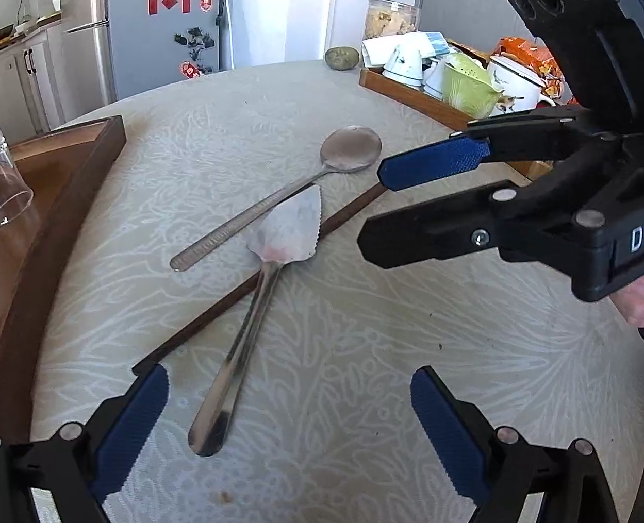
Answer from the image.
How far does the camera sit from the steel cake server at (285,241) (cm)? Tell me briefly. Answer: About 17.3 cm.
i need the depth for pixel (293,93)
In cm, please. Tell me briefly. Answer: About 36.0 cm from the camera.
From the viewpoint of this shot, is the metal spoon at (349,149) under 10 cm away? Answer yes or no. Answer: No.
Give me the range from the camera to the stone at (342,58). In cm, please. Tell me briefly. Answer: 46.0 cm, roughly.
Calculate the distance from the brown chopstick at (208,319) to the stone at (342,58). In cm, please. Tell me briefly. Answer: Straight line: 50.2 cm.
From the camera, how far is the brown chopstick at (208,319) (cm)? Tell me briefly. Answer: Close to 13.6 cm.
